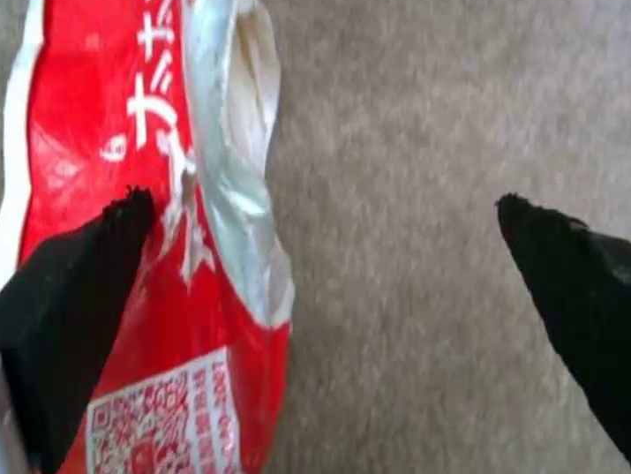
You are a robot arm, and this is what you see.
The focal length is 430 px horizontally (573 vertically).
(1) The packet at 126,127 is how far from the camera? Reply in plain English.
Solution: It's roughly 13.0 centimetres from the lens.
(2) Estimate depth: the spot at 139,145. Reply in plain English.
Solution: About 12.8 centimetres from the camera.
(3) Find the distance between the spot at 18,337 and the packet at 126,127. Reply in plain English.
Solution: Best guess: 7.2 centimetres.
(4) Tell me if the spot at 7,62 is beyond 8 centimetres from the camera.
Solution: Yes
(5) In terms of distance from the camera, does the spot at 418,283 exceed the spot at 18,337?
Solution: Yes
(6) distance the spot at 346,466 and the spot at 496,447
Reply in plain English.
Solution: Just about 5.4 centimetres.
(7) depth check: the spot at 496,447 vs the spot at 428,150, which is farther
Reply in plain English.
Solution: Probably the spot at 428,150.
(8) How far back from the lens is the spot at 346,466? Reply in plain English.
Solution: Close to 13.9 centimetres.
